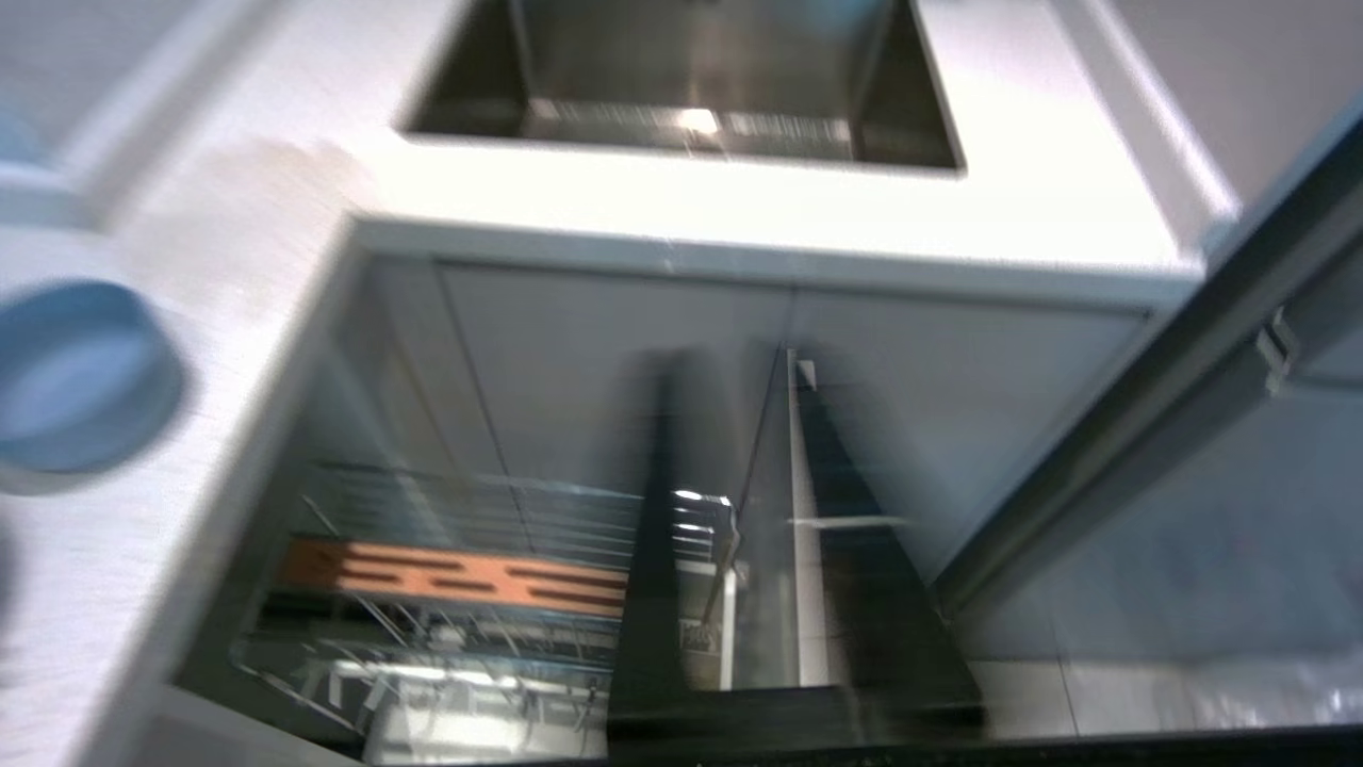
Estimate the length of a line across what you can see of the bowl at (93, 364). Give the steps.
True size: about 11.5 cm
Edges: (93, 279), (93, 473)
Apparent size = 473 - 279 = 194 px
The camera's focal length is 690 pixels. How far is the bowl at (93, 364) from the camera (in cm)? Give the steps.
Depth = focal length * true size / apparent size = 690 * 11.5 / 194 = 40.9 cm
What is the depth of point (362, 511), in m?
0.739
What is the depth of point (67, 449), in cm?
36.1
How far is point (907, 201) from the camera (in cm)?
58.0
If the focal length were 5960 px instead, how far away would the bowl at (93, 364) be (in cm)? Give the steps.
Depth = focal length * true size / apparent size = 5960 * 11.5 / 194 = 353.3 cm
